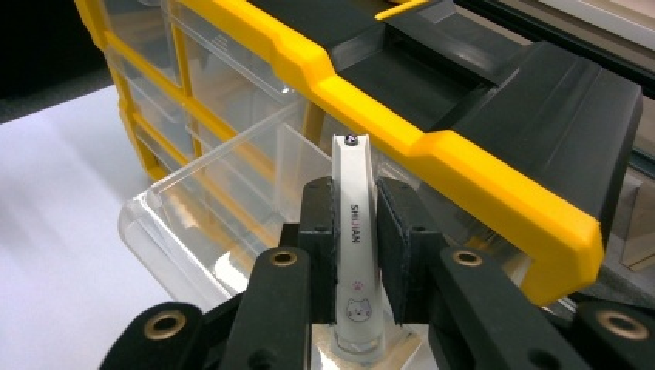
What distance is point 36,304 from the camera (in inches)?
13.68

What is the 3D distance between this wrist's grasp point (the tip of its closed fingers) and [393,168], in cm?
4.0

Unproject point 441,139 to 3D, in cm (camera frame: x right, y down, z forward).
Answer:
(4.4, -1.8, 13.0)

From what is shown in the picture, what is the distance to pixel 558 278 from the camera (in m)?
0.118

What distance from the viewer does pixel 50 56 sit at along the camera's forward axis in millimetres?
1149

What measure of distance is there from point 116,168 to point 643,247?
6.126 ft

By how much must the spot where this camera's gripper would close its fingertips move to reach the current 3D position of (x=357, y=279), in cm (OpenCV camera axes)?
(-0.1, 1.6, -3.3)

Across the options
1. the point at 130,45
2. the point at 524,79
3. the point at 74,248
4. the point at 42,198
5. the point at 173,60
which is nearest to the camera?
the point at 524,79

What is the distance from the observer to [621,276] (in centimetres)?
133.9

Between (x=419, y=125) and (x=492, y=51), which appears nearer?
(x=419, y=125)

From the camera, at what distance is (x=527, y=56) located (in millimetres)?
190

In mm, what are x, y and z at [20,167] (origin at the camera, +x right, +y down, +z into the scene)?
(-405, -23, 442)

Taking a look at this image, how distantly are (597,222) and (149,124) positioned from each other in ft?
1.275

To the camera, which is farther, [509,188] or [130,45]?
[130,45]

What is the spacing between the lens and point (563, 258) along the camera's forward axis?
4.46 inches

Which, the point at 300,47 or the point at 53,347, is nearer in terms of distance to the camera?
the point at 300,47

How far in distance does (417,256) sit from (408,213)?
11mm

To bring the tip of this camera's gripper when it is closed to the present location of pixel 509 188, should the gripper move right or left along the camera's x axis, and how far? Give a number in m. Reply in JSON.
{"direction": "right", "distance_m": 0.056}

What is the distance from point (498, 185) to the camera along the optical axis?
11.9 cm

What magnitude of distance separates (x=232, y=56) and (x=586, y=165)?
0.573 feet

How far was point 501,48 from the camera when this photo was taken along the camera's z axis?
0.667ft

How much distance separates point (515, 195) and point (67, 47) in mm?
1520

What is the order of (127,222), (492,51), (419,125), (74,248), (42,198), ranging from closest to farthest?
(127,222)
(419,125)
(492,51)
(74,248)
(42,198)

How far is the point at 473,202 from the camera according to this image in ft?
0.411

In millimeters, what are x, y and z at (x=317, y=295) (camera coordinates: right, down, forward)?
(-2, 25, 76)

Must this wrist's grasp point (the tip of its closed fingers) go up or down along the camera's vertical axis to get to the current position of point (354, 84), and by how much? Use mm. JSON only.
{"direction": "up", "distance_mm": 53}

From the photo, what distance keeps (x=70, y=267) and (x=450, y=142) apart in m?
0.431
